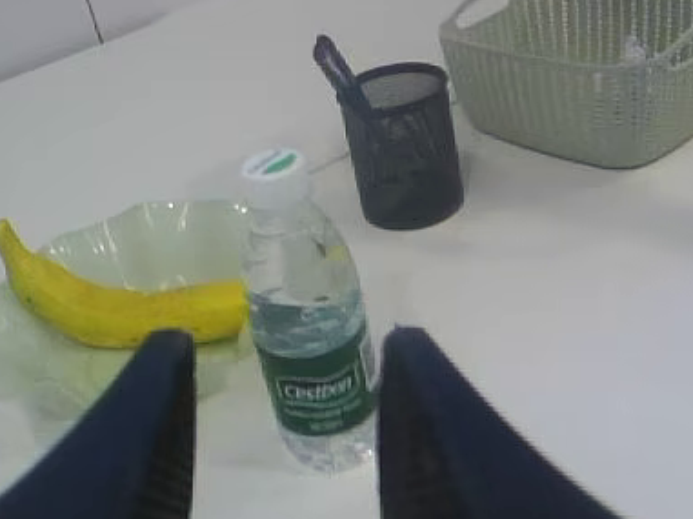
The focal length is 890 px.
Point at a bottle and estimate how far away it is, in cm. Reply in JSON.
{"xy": [310, 328], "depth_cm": 43.1}
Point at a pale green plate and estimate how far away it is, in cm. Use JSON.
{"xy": [155, 246], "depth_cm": 67.0}
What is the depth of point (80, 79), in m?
1.151
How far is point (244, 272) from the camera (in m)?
0.442
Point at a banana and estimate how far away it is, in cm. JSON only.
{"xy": [99, 315], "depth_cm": 60.5}
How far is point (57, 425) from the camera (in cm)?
56.1
